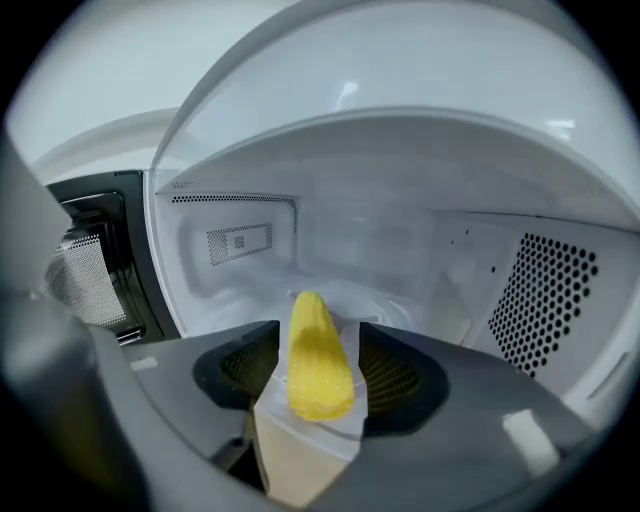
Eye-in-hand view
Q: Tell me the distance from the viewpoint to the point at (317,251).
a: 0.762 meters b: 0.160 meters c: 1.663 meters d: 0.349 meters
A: d
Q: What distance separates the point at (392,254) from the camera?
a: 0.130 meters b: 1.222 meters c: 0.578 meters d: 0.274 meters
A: d
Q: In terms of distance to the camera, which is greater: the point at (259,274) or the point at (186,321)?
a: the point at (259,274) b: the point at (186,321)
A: a
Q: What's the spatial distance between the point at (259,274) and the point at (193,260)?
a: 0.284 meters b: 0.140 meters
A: b
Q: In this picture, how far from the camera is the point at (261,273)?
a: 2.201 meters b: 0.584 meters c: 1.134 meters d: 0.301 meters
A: d
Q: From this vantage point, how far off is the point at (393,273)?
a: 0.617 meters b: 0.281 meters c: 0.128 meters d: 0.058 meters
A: b
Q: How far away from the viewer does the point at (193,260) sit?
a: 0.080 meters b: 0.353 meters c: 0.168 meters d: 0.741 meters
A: c
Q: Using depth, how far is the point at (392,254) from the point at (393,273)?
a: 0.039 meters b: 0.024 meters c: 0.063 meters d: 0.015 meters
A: a
